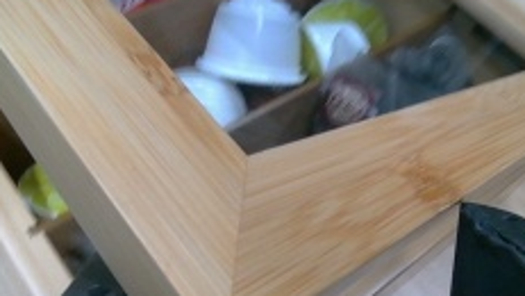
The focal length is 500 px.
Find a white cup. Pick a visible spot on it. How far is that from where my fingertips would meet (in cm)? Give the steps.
Where the fingertips would meet: at (313, 231), depth ≈ 11.2 cm
White cup: at (253, 48), depth ≈ 21.5 cm
Ahead = object depth - fingertip depth = 21.5 - 11.2 = 10.3 cm
Right of the fingertips ≈ -1.8 cm
Down from the fingertips ≈ -7.3 cm
Distance = sqrt(ahead^2 + right^2 + down^2) = sqrt(10.3^2 + (-1.8)^2 + (-7.3)^2) = 12.8 cm
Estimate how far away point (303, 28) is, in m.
0.229
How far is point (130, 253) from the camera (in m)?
0.074
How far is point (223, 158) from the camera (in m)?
0.087
